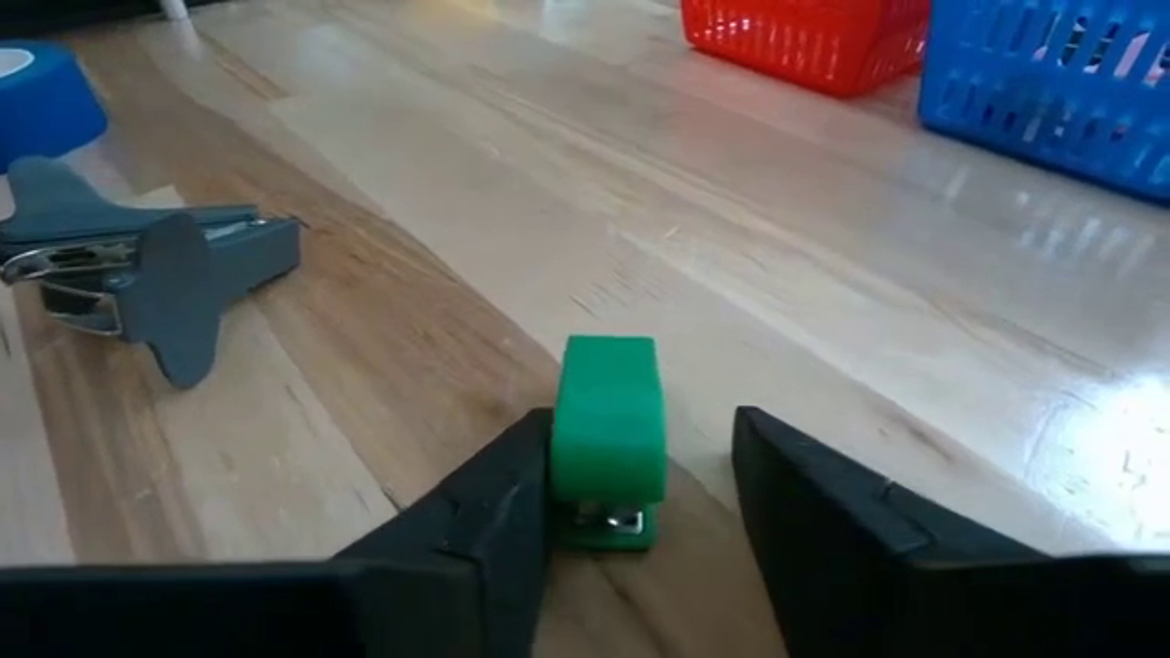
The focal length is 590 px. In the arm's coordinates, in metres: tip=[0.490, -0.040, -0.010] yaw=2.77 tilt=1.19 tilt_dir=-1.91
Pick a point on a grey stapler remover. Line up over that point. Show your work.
Grey stapler remover: at (136, 275)
Spot straight below the gripper: (652, 431)
Gap right in the image ≈ -0.094 m
Gap up in the image ≈ 0.018 m
Image right, in the arm's axes = (cos(yaw), sin(yaw)) = (cos(2.77), sin(2.77)) = (-0.932, 0.363)
Image up, in the arm's axes = (-sin(yaw), cos(yaw)) = (-0.363, -0.932)
Move = gap right · image right + gap up · image up = -0.094 · (-0.932, 0.363) + 0.018 · (-0.363, -0.932) = (0.081, -0.051) m
Goal = tip + move = (0.490, -0.040) + (0.081, -0.051) = (0.571, -0.091) m
Length of the move = √(0.081² + (-0.051)²) = 0.096 m
Lined up to begin with (within 0.02 m)? 0.096 ≥ 0.02, so no
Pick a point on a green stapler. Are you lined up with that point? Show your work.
Green stapler: at (607, 435)
Spot straight below the gripper: (652, 431)
Gap right in the image ≈ -0.007 m
Gap up in the image ≈ -0.015 m
Image right, in the arm's axes = (cos(yaw), sin(yaw)) = (cos(2.77), sin(2.77)) = (-0.932, 0.363)
Image up, in the arm's axes = (-sin(yaw), cos(yaw)) = (-0.363, -0.932)
Move = gap right · image right + gap up · image up = -0.007 · (-0.932, 0.363) + (-0.015) · (-0.363, -0.932) = (0.012, 0.011) m
Goal = tip + move = (0.490, -0.040) + (0.012, 0.011) = (0.502, -0.029) m
Length of the move = √(0.012² + 0.011²) = 0.016 m
Lined up (within 0.02 m)? 0.016 < 0.02, so yes
